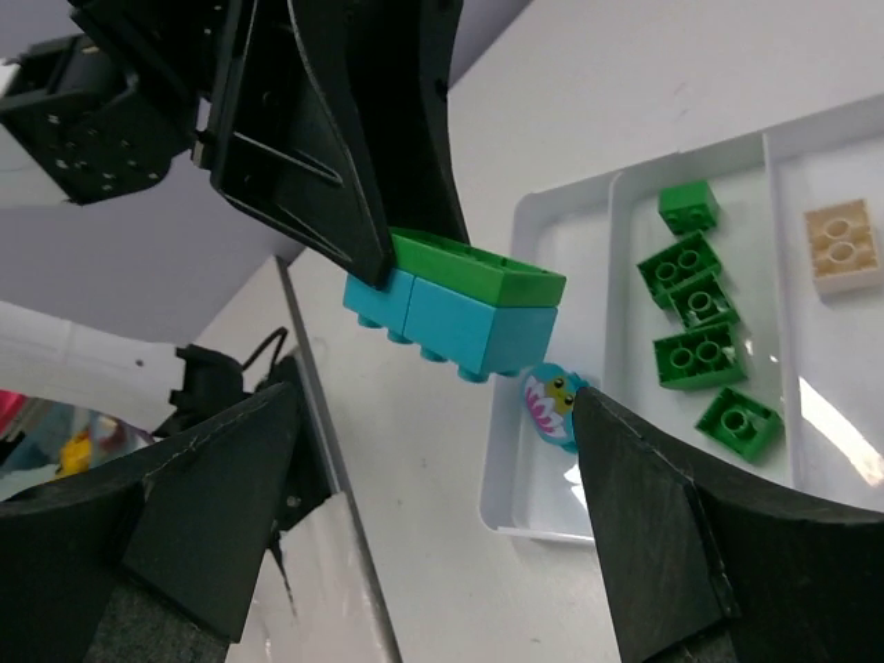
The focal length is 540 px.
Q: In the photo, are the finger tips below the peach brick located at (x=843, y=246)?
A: yes
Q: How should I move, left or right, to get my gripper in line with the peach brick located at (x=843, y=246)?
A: right
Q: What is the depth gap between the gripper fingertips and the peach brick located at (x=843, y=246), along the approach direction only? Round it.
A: 6 in
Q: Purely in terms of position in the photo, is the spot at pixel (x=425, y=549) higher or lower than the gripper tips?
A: lower
